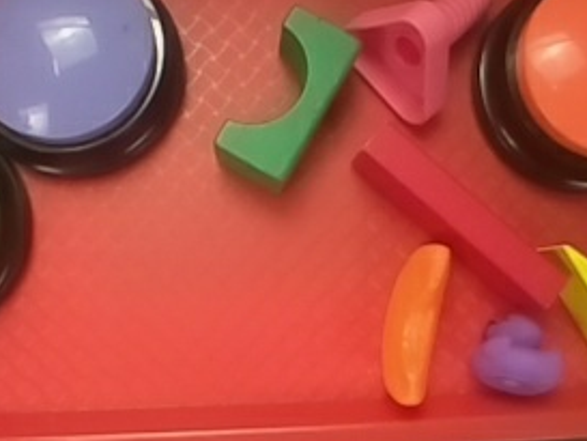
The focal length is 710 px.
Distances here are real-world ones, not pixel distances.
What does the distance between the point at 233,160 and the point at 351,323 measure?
3.20 inches

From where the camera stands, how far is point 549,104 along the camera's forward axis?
273mm

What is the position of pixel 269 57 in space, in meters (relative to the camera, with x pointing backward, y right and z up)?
(-0.302, -0.010, 0.068)

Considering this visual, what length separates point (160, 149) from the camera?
0.959 feet

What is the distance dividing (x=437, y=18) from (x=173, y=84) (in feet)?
0.337

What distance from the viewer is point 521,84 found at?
0.277 meters

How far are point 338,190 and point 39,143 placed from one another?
11.8 centimetres

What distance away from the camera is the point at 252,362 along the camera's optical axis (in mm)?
282

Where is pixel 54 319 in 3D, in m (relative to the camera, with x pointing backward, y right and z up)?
(-0.278, -0.095, -0.039)

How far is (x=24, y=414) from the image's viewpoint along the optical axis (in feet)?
0.889

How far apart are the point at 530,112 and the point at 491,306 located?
7.8 cm

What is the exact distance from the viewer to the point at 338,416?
0.274m

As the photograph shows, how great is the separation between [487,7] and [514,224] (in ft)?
0.289

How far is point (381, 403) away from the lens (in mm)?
281

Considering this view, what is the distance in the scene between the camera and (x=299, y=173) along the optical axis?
295mm

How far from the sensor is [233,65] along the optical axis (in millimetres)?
300

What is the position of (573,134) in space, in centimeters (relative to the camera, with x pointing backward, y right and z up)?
(-27.3, 10.5, 3.3)

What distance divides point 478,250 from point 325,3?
0.123 m
